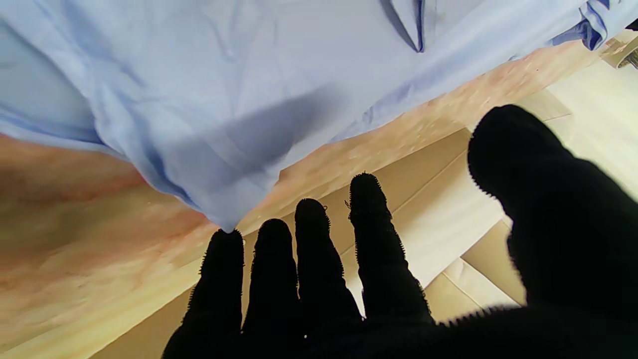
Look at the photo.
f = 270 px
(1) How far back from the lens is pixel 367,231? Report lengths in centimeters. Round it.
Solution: It's roughly 11 cm from the lens.
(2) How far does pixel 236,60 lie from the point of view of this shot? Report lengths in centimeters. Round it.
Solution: Close to 11 cm.
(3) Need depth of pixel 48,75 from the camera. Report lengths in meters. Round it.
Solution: 0.08 m from the camera.
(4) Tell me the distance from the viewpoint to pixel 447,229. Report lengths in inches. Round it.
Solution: Close to 13 in.
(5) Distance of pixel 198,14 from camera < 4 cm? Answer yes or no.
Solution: No.
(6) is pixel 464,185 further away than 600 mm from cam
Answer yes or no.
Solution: No.
